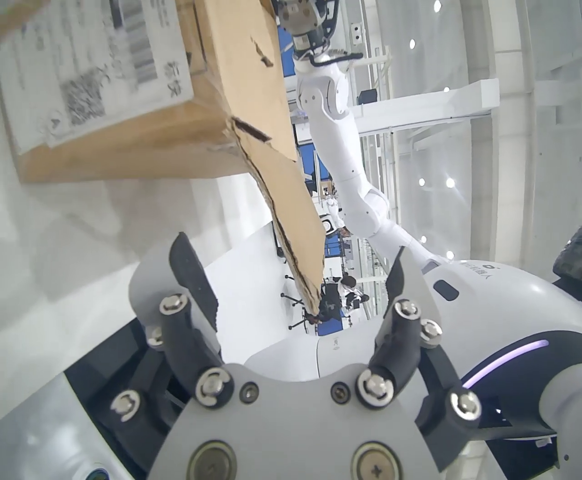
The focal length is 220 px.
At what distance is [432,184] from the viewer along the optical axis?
563.8cm

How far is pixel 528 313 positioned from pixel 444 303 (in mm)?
111

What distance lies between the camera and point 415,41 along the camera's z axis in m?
4.63

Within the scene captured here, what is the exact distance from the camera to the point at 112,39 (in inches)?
4.06

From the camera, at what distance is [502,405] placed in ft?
0.87

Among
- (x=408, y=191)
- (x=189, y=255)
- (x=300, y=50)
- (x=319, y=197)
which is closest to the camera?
(x=189, y=255)

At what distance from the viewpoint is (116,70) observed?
10.6 cm

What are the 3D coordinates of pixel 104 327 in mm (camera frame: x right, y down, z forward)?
(-170, 78, 183)

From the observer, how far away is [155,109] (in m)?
0.11

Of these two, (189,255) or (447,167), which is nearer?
(189,255)

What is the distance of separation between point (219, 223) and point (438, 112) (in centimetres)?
557.2

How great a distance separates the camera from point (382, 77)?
5.06 meters

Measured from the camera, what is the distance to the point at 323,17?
0.32 meters

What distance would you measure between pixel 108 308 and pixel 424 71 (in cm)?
674.7

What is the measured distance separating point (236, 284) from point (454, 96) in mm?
5322

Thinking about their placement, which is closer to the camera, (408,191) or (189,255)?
(189,255)

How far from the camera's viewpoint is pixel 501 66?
332.7cm

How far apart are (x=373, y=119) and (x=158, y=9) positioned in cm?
564.3

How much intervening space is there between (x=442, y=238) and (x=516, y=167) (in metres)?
2.45

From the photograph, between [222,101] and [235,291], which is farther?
[235,291]

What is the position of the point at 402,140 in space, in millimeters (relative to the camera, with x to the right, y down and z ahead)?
(2887, -2745, 5892)

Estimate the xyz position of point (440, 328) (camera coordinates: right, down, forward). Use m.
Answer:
(0.055, 0.034, 0.081)

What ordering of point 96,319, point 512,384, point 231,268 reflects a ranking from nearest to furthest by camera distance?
point 96,319
point 512,384
point 231,268
